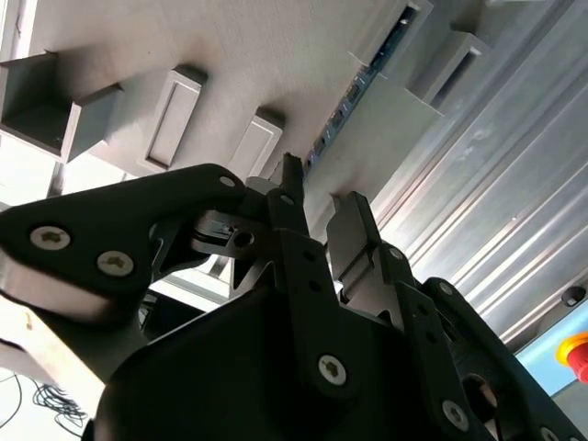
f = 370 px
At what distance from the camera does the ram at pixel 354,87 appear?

18.3 centimetres.

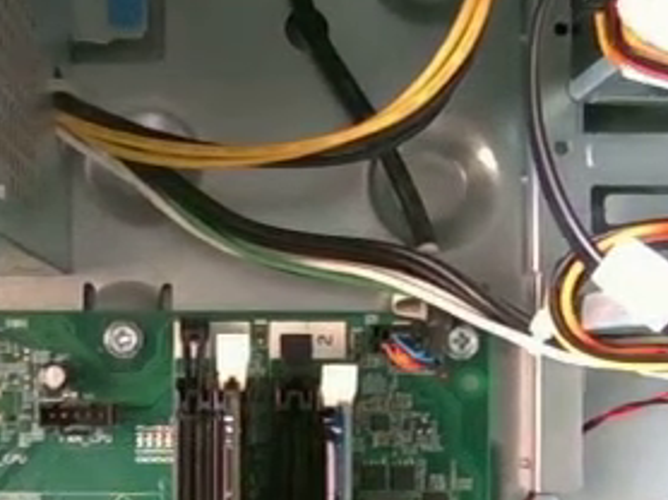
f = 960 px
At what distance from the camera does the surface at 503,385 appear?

21.8 centimetres.

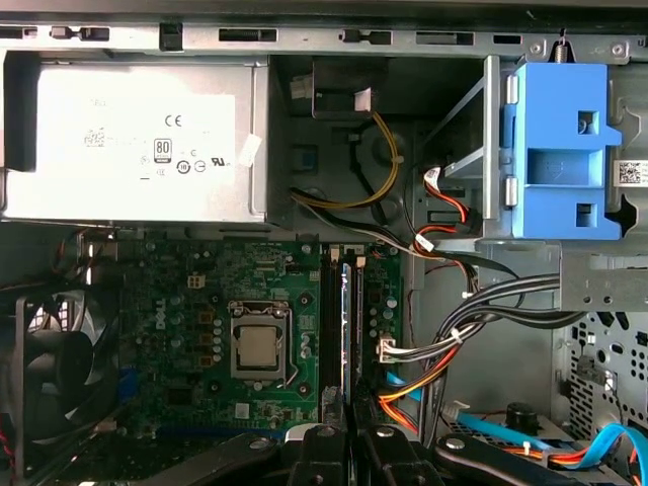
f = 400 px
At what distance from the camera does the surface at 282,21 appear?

18.5 centimetres.

